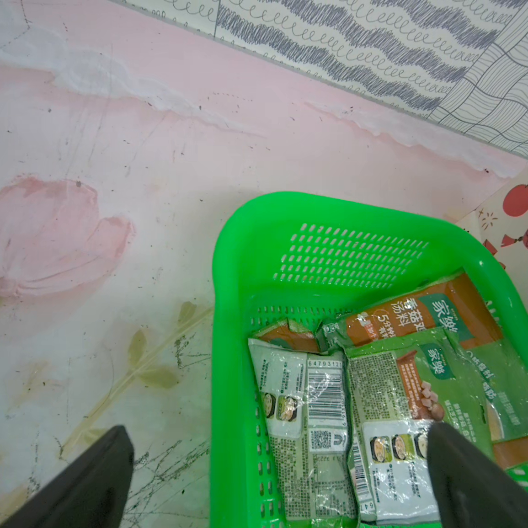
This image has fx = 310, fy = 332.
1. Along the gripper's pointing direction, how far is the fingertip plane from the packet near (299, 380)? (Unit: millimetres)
115 millimetres.
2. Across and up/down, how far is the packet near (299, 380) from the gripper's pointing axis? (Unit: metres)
Right: 0.015 metres, down: 0.094 metres.
